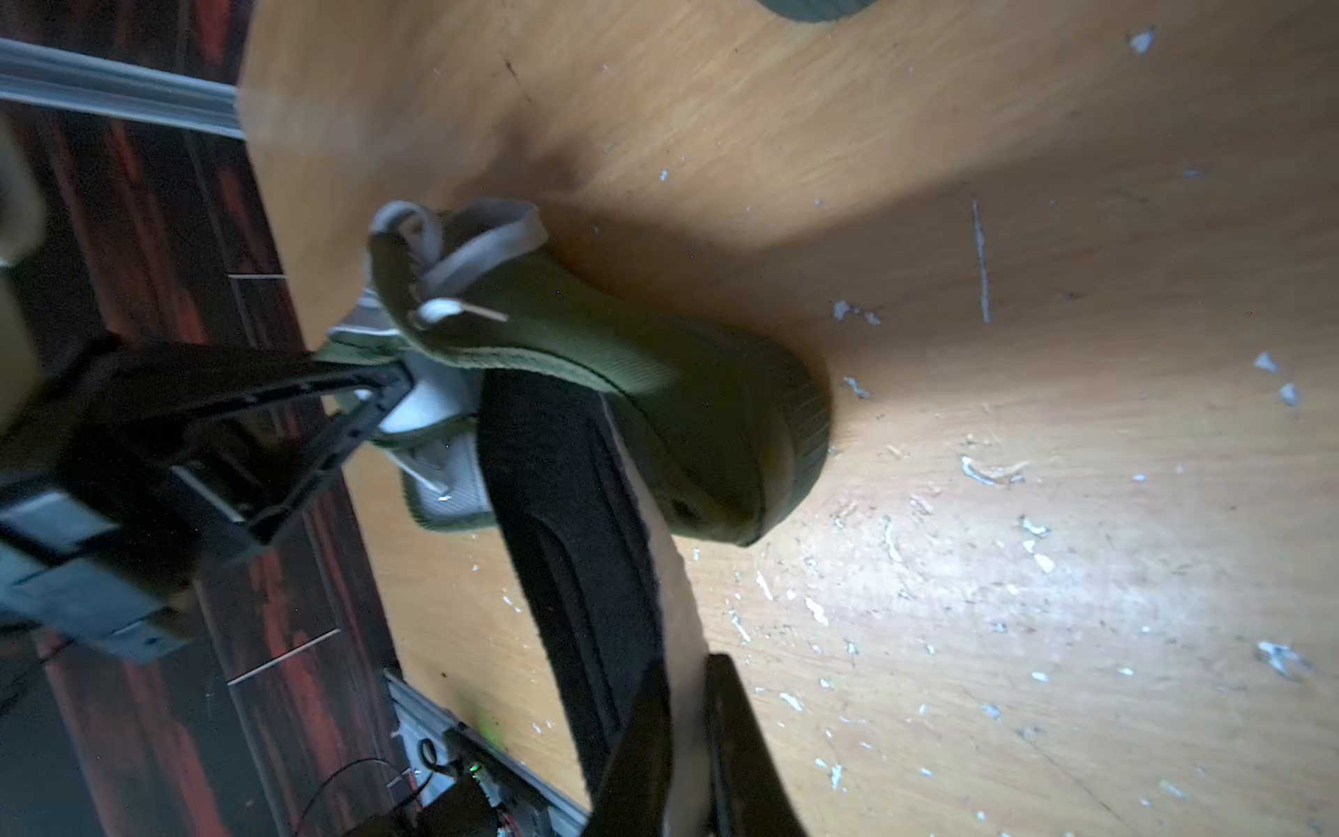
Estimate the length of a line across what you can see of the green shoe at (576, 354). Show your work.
Actual size ≈ 17.8 cm
Edges: (368, 247), (816, 478)
Size in the image = √((816 − 368)² + (478 − 247)²) = 504 px
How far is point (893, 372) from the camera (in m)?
0.152
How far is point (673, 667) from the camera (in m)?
0.080
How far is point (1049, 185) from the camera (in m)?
0.118
